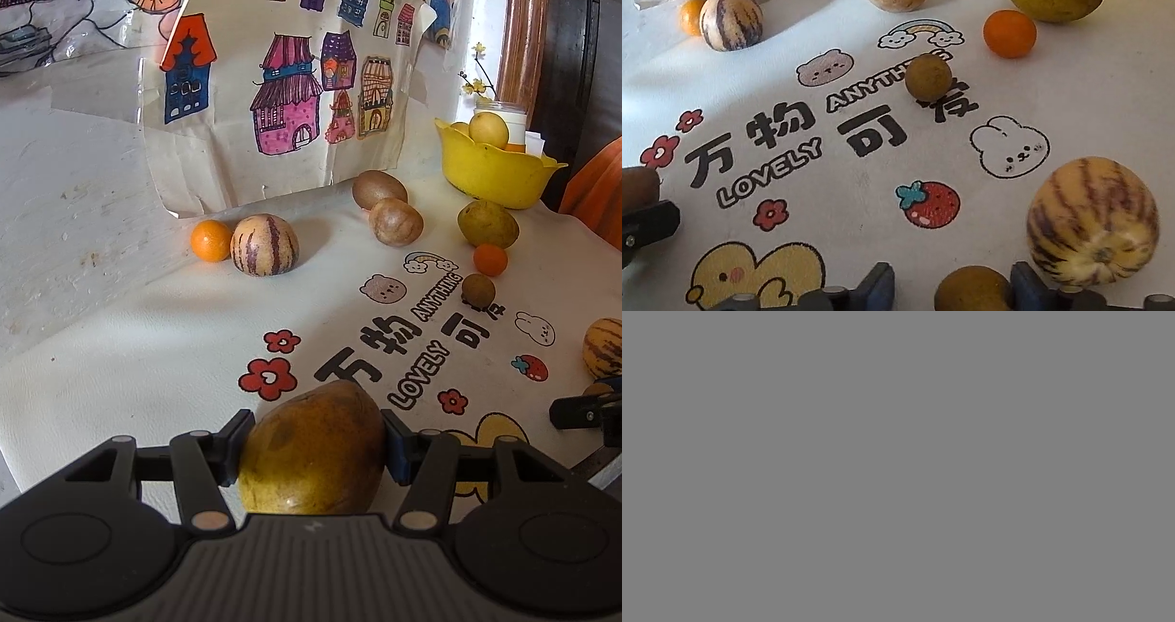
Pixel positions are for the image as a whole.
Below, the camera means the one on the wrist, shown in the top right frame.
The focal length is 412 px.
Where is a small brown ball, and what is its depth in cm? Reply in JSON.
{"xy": [929, 77], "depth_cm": 22.1}
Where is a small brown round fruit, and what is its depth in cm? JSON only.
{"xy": [973, 299], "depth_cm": 14.6}
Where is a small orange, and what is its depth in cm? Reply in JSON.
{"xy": [693, 16], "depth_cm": 26.6}
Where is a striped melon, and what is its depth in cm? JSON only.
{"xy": [1093, 221], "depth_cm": 13.7}
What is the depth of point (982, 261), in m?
0.18
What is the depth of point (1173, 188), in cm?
19.6
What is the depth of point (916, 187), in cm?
20.1
